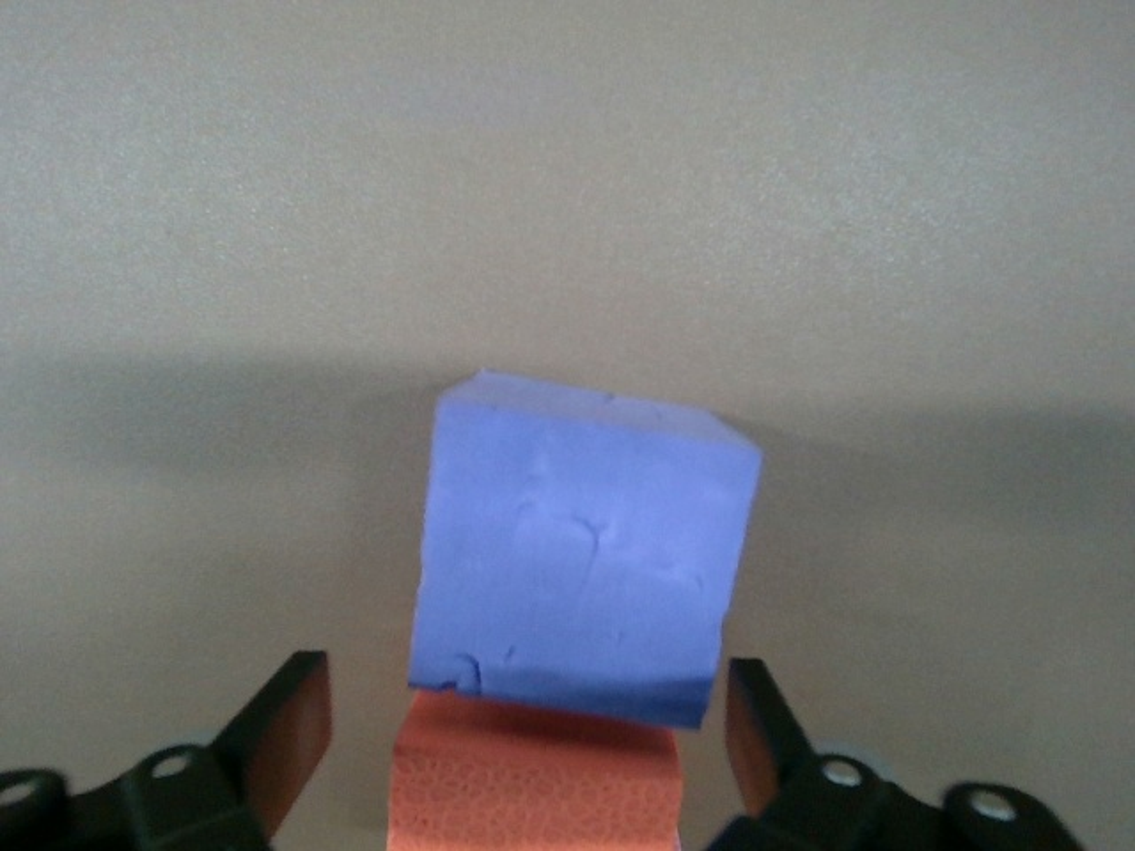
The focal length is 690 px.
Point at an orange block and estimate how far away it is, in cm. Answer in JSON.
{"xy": [532, 791], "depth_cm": 13.3}
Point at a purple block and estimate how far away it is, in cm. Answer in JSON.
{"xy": [584, 539], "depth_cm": 12.9}
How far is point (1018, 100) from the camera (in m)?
0.168
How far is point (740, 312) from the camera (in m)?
0.179
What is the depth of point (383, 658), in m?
0.197
